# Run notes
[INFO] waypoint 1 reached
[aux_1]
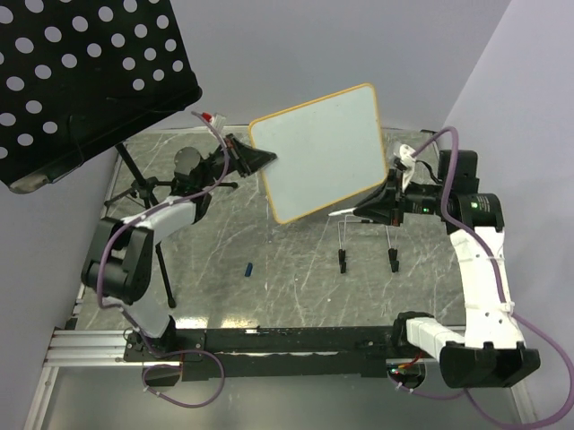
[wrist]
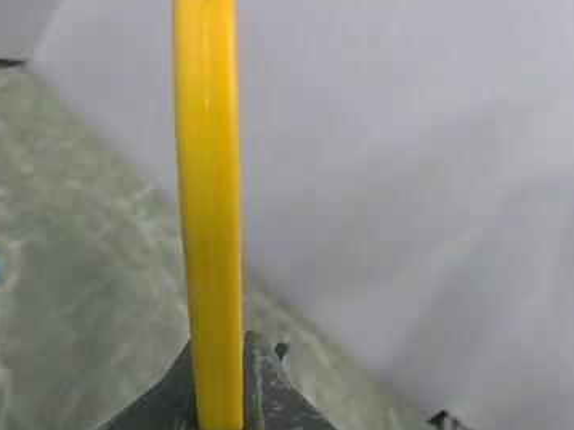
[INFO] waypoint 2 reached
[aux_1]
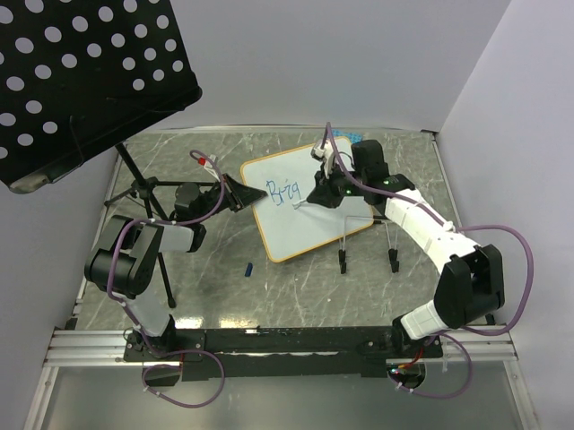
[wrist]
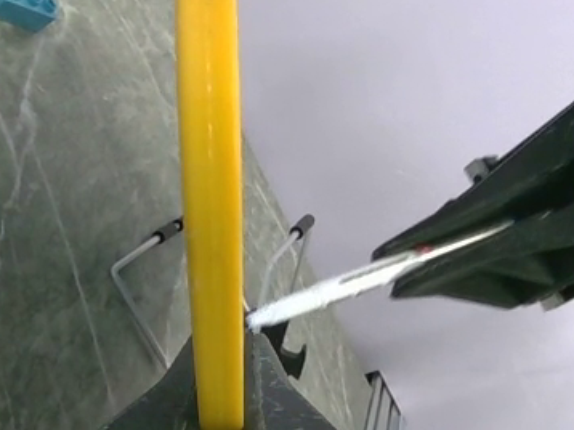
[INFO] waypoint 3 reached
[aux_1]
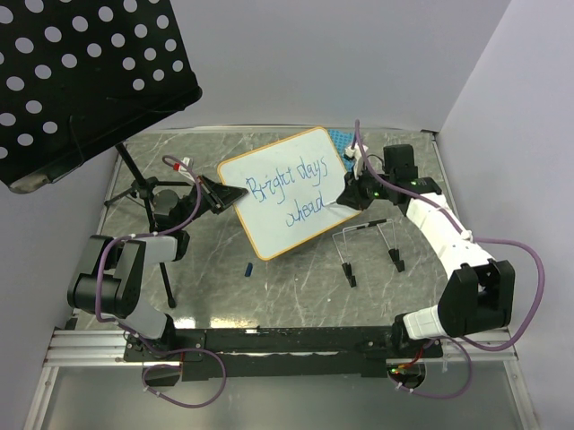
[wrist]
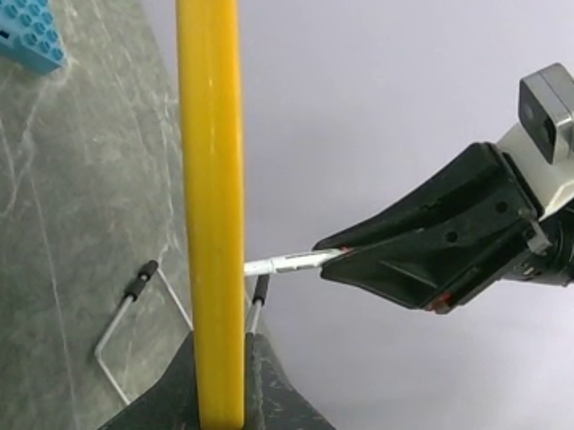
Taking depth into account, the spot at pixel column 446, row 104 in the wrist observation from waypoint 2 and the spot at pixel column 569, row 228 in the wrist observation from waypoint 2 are 515mm apart.
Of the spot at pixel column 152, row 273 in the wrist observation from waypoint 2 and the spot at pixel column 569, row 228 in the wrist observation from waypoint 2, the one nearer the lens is the spot at pixel column 569, row 228 in the wrist observation from waypoint 2.
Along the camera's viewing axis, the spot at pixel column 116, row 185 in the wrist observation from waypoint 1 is 720mm out.
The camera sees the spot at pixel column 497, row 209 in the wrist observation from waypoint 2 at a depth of 254mm.
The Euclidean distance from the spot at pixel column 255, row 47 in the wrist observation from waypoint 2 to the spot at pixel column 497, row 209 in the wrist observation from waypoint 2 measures 559mm.
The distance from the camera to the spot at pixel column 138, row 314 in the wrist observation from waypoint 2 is 412mm.
